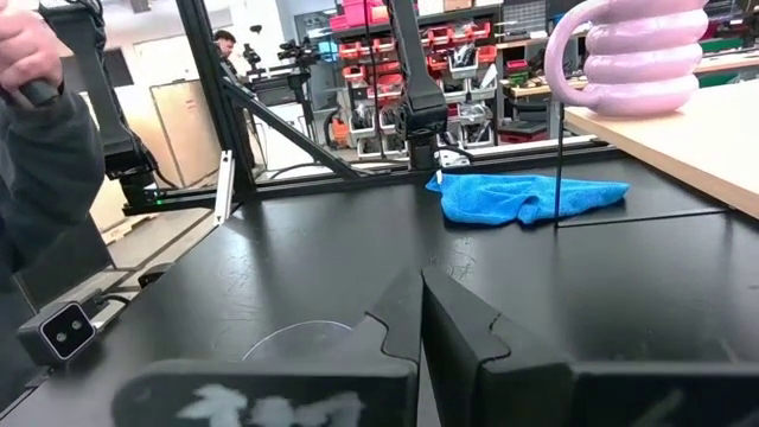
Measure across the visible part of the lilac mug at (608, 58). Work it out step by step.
Physical size ≈ 12.0 cm
Opposite edges: (546, 58), (701, 58)
Size in pixels = 701 − 546 = 155 px
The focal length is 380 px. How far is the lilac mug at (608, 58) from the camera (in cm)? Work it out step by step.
Distance from the camera = focal length × physical size / size in pixels = 380 × 12.0 / 155 = 29.4 cm
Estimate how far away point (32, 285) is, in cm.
223.0
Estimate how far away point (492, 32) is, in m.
2.237
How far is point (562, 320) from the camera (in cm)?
32.3
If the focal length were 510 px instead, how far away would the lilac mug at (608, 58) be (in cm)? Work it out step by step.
Distance from the camera = focal length × physical size / size in pixels = 510 × 12.0 / 155 = 39.5 cm
